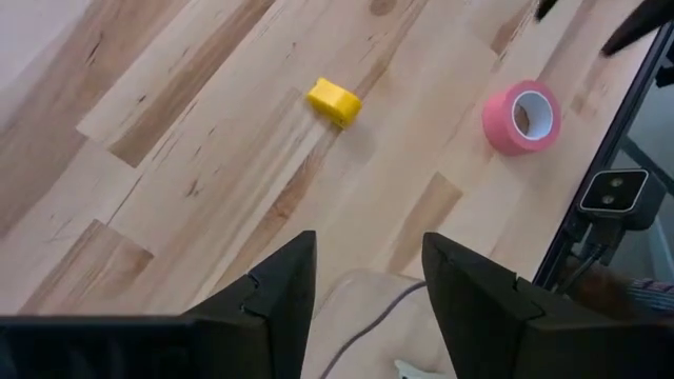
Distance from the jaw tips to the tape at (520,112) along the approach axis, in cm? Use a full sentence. Along where the gripper points, the separation between its tips and the tape at (520,112) is 22.2 centimetres.
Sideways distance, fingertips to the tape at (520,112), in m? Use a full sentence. Laterally, the tape at (520,112) lies away from the gripper tips by 0.156 metres to the right.
